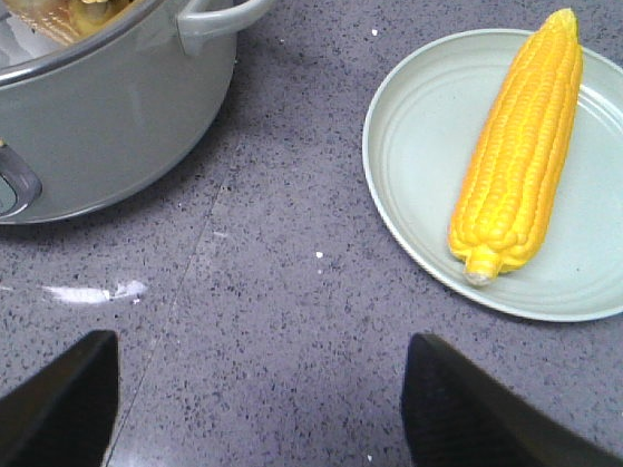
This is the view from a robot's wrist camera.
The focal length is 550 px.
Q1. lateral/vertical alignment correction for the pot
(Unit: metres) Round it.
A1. 0.10 metres left, 0.03 metres up

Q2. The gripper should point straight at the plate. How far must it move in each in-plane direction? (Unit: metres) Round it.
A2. 0.11 metres right, 0.02 metres up

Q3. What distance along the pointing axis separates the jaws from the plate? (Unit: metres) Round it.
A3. 0.27 metres

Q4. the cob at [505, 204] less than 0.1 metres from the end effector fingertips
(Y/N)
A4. N

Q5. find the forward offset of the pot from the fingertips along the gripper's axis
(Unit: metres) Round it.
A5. 0.14 metres

